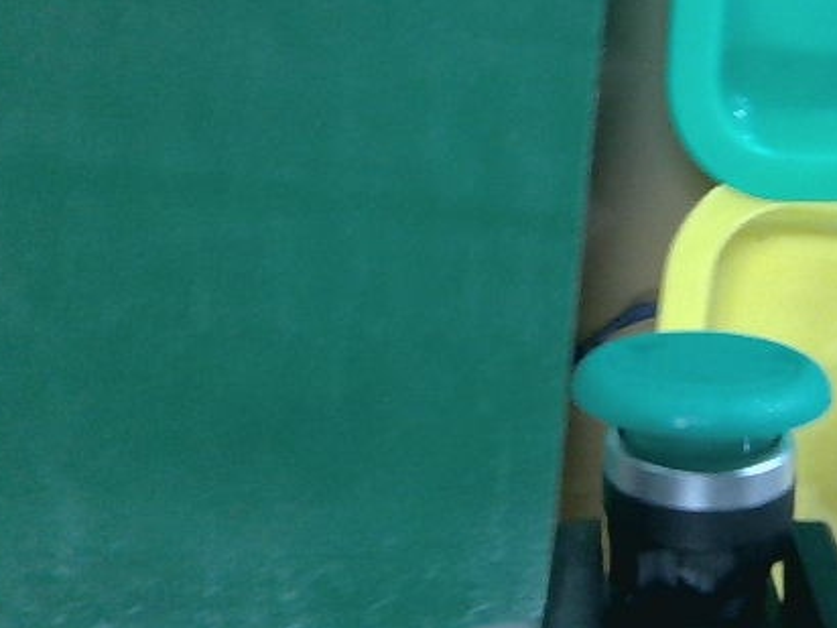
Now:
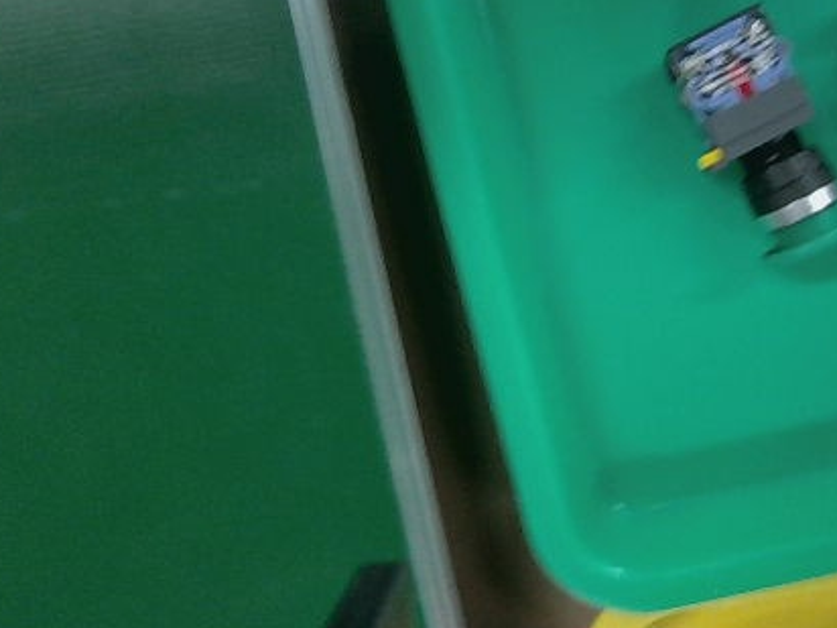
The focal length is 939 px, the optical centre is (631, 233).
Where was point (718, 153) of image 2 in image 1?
out of view
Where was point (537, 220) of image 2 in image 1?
out of view
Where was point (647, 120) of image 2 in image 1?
out of view
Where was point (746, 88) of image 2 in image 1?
out of view
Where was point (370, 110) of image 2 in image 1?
out of view
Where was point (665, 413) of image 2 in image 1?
[814, 2]
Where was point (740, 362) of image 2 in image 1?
out of view
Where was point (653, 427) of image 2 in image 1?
[796, 15]
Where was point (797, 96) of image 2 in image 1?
out of view
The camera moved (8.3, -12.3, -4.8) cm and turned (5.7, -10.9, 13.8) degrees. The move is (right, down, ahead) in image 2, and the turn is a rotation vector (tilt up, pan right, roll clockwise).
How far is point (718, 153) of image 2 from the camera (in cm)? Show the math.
Match in image 1: out of view, so can't triangulate
Depth by eye ≈ 29.0 cm
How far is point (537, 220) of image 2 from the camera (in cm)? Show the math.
Match in image 1: out of view, so can't triangulate
Depth by eye ≈ 31.5 cm
